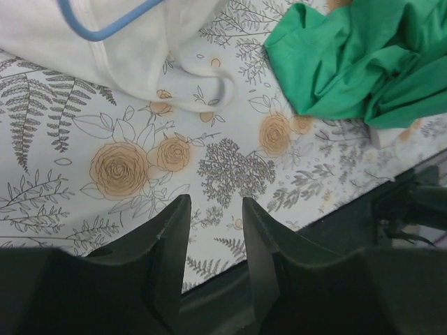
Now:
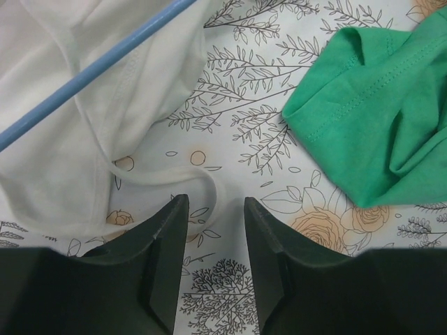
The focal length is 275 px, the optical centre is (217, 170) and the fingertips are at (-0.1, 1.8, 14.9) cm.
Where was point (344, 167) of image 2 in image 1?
[294, 87]
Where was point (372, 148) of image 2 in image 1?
[308, 77]
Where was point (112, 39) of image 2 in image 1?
out of view
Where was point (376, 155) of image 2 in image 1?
[309, 84]
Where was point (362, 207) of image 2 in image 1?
[300, 115]
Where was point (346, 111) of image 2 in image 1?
[295, 53]
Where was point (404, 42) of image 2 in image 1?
[323, 21]
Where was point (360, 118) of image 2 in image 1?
[303, 59]
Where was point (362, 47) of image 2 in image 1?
[305, 17]
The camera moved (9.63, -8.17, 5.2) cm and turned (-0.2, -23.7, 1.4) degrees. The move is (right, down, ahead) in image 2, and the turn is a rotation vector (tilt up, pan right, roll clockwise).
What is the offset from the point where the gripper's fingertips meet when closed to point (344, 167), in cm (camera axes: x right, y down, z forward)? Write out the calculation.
In image 1: (294, 87)
Lens distortion: small
With the camera's turn undone = (294, 87) rotated by (0.2, 23.7, -1.4) degrees = (440, 62)
Shift in y = 62 − 167 = -105 px
Pixels from centre = 62 − 170 = -108 px
Depth = (focal length × move down − pixels from centre × move ahead) / shift = (275 × (-8.17) − (-108) × 5.2) / (-105) = (-2246.75 − (-561.6)) / (-105) = -1685.15 / (-105) = 16.0 cm
Right of the camera = (x − centre x) × depth / focal length = (344 − 217) × 16.0 / 275 = 7.4 cm
Down from the camera = (y − centre y) × depth / focal length = (167 − 170) × 16.0 / 275 = -0.2 cm
Offset = (right, down, depth) − fingertips = (7.4, -0.2, 16.0) − (-0.1, 1.8, 14.9) = (7.5, -2.0, 1.1) cm
Would the fingertips close on that exact spot? no
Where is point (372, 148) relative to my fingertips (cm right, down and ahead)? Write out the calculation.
In image 1: (308, 77)
Lens distortion: small
With the camera's turn undone = (308, 77) rotated by (0.2, 23.7, -1.4) degrees = (462, 46)
Shift in y = 46 − 148 = -102 px
Pixels from centre = 46 − 170 = -124 px
Depth = (focal length × move down − pixels from centre × move ahead) / shift = (275 × (-8.17) − (-124) × 5.2) / (-102) = (-2246.75 − (-644.8)) / (-102) = -1601.95 / (-102) = 15.7 cm
Right of the camera = (x − centre x) × depth / focal length = (372 − 217) × 15.7 / 275 = 8.8 cm
Down from the camera = (y − centre y) × depth / focal length = (148 − 170) × 15.7 / 275 = -1.3 cm
Offset = (right, down, depth) − fingertips = (8.8, -1.3, 15.7) − (-0.1, 1.8, 14.9) = (8.9, -3.1, 0.8) cm
Would the fingertips close on that exact spot? no
